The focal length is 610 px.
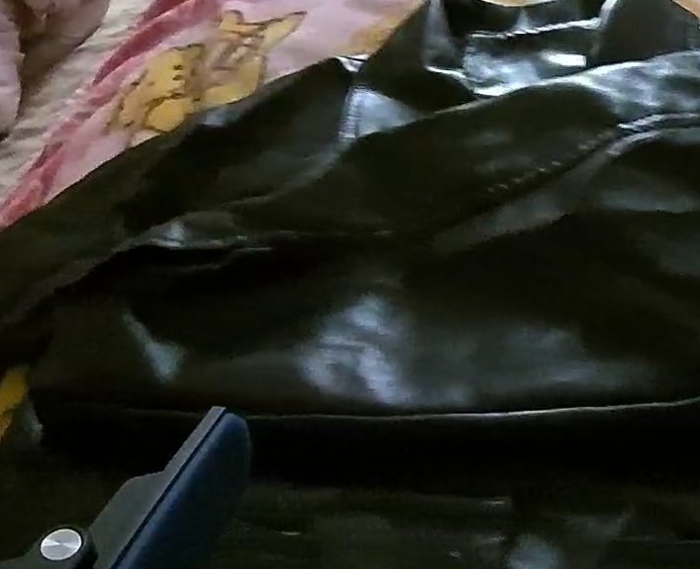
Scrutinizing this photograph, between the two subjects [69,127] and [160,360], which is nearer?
[160,360]

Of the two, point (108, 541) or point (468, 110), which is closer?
point (108, 541)

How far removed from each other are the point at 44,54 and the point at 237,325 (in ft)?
2.676

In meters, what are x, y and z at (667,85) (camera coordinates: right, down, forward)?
(0.123, -0.080, 0.208)

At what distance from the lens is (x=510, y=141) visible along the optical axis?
24.4 cm

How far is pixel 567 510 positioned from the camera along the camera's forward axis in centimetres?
16.3

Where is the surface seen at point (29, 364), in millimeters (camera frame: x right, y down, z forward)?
(-188, 47, 315)

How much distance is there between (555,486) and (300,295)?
12.7cm

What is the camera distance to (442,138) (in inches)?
10.26

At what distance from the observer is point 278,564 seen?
0.599 feet

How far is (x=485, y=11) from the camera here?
0.368 meters

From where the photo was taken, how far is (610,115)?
21.3cm

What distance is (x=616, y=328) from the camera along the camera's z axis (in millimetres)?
178

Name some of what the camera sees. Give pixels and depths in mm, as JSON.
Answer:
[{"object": "collar", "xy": [549, 23], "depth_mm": 346}]

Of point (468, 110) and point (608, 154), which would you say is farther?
point (468, 110)

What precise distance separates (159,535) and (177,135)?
31.0 cm

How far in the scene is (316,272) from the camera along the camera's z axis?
25.4 centimetres

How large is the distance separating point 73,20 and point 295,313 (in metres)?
0.840
